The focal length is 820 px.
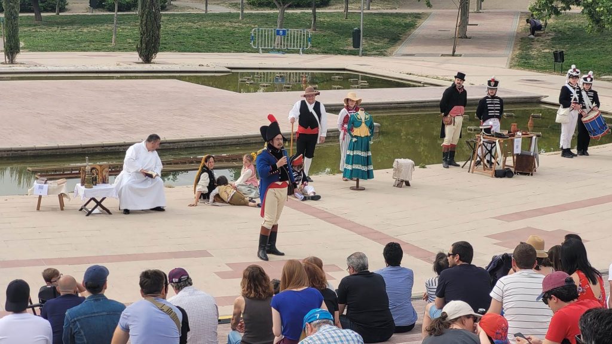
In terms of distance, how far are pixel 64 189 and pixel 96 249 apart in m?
2.39

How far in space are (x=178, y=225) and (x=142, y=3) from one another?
24.8 metres

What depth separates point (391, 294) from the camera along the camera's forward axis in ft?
26.5

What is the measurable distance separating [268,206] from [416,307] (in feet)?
9.10

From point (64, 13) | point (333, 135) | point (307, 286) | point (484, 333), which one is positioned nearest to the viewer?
point (484, 333)

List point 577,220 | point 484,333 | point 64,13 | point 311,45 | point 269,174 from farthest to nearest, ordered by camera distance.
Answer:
point 64,13 > point 311,45 > point 577,220 > point 269,174 > point 484,333

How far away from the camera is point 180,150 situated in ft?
62.5

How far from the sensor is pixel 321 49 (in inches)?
1860

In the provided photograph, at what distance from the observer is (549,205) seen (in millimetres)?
14648

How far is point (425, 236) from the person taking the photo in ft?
41.4

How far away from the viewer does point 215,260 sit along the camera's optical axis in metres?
11.0

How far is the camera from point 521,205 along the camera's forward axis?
48.0ft

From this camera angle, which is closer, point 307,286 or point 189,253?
point 307,286

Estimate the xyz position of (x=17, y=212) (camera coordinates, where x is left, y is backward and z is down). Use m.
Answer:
(4.60, -13.13, 0.64)

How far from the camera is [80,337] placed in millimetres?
6125

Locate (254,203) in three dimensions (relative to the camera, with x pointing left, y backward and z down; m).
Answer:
(0.89, -14.34, 0.56)

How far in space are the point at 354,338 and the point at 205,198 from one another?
371 inches

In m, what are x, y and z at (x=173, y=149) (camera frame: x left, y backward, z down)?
(3.07, -19.03, -0.53)

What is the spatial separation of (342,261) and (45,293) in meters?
4.91

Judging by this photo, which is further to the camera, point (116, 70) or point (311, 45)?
point (311, 45)

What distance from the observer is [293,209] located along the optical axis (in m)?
14.2

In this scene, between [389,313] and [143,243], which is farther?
[143,243]

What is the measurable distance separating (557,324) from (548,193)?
33.8ft
